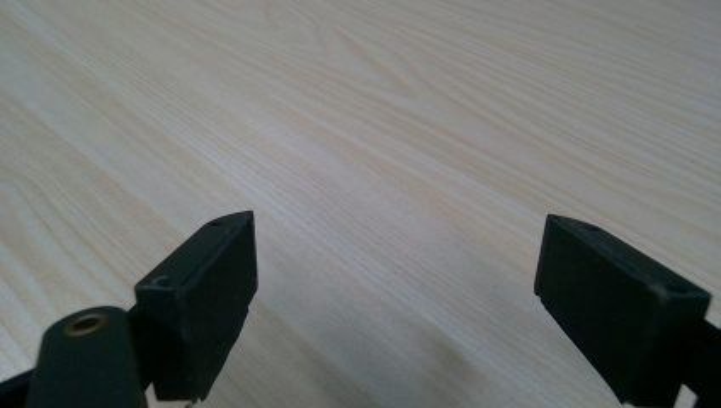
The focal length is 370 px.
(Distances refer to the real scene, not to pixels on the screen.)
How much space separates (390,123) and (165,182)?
10.5cm

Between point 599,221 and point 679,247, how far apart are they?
3.4 centimetres

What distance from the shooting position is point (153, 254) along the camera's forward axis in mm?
133

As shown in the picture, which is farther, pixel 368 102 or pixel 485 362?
pixel 368 102

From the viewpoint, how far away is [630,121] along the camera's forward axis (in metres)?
0.204

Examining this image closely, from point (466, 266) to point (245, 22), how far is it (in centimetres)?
19.1

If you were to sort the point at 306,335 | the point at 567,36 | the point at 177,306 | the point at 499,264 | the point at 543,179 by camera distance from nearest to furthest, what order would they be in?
the point at 177,306
the point at 306,335
the point at 499,264
the point at 543,179
the point at 567,36

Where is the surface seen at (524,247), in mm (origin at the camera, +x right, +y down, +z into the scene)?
(67, 18, 150)

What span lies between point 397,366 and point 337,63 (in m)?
0.161

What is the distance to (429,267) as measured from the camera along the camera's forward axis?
140 millimetres

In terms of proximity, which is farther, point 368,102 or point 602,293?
point 368,102

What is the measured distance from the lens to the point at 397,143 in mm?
177

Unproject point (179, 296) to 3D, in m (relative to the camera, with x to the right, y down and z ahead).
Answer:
(-0.030, 0.015, 0.061)

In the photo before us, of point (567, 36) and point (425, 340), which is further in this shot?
point (567, 36)

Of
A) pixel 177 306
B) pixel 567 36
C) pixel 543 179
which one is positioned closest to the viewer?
pixel 177 306

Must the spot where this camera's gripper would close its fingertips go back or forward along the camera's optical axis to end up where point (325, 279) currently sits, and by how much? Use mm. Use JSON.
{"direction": "forward", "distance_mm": 21}

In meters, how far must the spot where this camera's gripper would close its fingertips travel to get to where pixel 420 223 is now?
0.043

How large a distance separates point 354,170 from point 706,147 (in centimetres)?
19.2

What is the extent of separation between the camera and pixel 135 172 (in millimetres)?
152

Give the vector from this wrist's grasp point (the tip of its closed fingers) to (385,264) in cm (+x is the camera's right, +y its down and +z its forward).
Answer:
(0.1, 1.6, 2.7)

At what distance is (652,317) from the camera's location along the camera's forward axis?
0.205ft

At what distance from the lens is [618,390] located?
69 millimetres

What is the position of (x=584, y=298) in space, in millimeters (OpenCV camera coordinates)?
(48, 20, 79)

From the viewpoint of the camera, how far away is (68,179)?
14.7 centimetres

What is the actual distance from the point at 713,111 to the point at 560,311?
0.222m

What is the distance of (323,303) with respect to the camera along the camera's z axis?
0.422ft

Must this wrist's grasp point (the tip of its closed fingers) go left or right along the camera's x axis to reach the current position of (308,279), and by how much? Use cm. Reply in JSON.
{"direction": "left", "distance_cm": 2.7}
